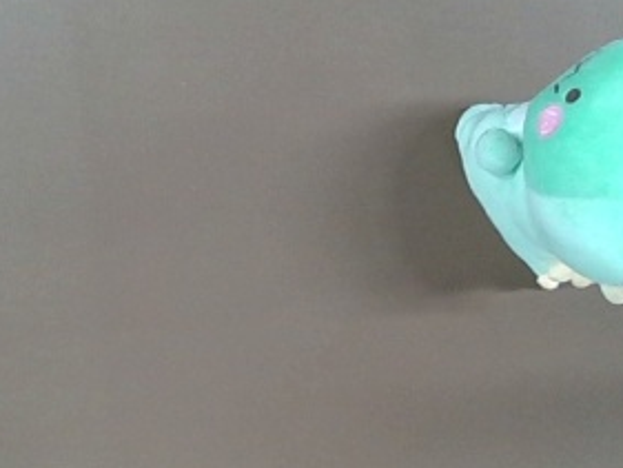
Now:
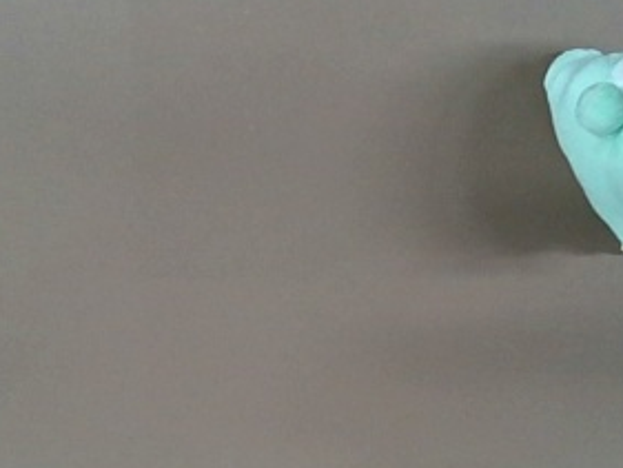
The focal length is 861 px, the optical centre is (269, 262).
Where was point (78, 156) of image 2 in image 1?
[36, 221]
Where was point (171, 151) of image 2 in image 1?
[121, 213]
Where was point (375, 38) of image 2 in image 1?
[301, 103]
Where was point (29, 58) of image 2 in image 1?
out of view
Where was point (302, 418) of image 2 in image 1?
[256, 459]
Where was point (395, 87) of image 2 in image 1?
[322, 145]
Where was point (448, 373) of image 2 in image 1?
[391, 410]
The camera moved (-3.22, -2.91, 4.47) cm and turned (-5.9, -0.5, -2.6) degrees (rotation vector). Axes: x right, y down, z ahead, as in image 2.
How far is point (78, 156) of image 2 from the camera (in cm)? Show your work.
Same point in image 1: (36, 221)
Lens distortion: small
Corrected for the turn = (36, 221) rotated by (5.9, 0.5, 2.6) degrees = (46, 121)
Disparity in y = 121 − 156 = -35 px
Pixels from centre = 121 − 262 = -141 px
Depth = (focal length × move down − pixels from centre × move ahead) / disparity = (861 × (-2.91) − (-141) × 4.47) / (-35) = (-2505.51 − (-630.27)) / (-35) = -1875.24 / (-35) = 53.6 cm
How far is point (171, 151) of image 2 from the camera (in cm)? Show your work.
Same point in image 1: (121, 213)
Lens distortion: small
Corrected for the turn = (121, 213) rotated by (5.9, 0.5, 2.6) degrees = (131, 117)
Disparity in x = 131 − 171 = -40 px
Pixels from centre = 131 − 269 = -138 px
Depth = (focal length × move right − pixels from centre × move ahead) / disparity = (861 × (-3.22) − (-138) × 4.47) / (-40) = (-2772.42 − (-616.86)) / (-40) = -2155.56 / (-40) = 53.9 cm
